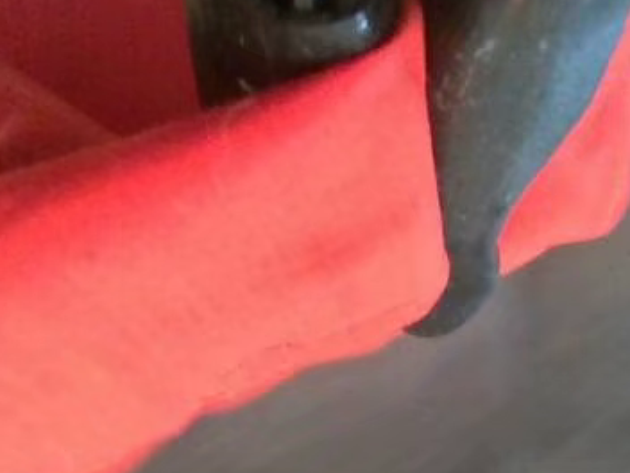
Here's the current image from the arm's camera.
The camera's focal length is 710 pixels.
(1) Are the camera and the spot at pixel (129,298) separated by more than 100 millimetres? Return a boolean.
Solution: False
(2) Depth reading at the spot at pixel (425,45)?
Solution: Roughly 61 millimetres.
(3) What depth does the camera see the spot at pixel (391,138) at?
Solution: Estimated at 62 millimetres.
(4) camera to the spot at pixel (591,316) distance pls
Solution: About 499 millimetres from the camera.
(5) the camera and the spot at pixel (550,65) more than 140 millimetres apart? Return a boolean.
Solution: False
